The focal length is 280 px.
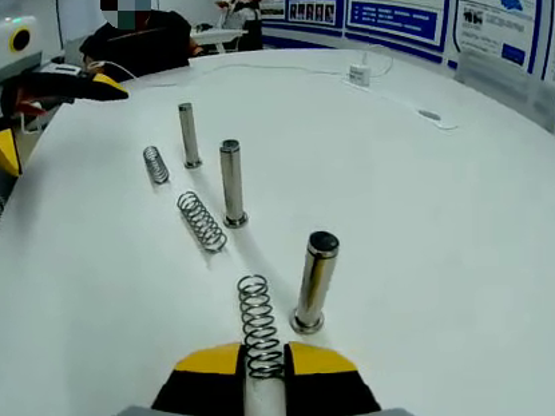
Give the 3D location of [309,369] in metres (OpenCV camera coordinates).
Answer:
(0.011, 0.055, 0.085)

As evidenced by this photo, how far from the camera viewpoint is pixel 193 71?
0.603 metres

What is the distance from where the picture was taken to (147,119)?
0.347 m

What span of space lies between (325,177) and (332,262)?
149 mm

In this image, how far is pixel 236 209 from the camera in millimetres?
179

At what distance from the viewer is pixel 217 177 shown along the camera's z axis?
0.234m

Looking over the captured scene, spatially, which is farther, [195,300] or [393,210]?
[393,210]

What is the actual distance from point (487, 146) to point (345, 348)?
391mm

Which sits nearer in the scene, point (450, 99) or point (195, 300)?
point (195, 300)

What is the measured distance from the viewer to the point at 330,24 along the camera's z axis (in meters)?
2.654

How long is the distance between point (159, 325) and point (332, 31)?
10.972ft

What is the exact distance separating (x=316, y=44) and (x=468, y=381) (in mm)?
3610

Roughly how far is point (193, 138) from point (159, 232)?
9.2cm

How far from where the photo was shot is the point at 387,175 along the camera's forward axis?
245 millimetres

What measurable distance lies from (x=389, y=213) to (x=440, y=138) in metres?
0.213

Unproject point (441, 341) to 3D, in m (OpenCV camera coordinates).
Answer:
(0.089, 0.071, 0.120)

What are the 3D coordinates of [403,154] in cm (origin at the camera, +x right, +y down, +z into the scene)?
(13.7, -5.8, 28.2)

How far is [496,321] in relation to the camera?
125 mm

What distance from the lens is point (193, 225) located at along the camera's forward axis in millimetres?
178

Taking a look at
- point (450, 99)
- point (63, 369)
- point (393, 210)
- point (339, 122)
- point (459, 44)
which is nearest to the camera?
point (63, 369)

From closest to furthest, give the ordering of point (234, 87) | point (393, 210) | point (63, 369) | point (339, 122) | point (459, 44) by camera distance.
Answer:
1. point (63, 369)
2. point (393, 210)
3. point (339, 122)
4. point (234, 87)
5. point (459, 44)

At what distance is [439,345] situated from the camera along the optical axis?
0.119m

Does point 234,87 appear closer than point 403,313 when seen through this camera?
No
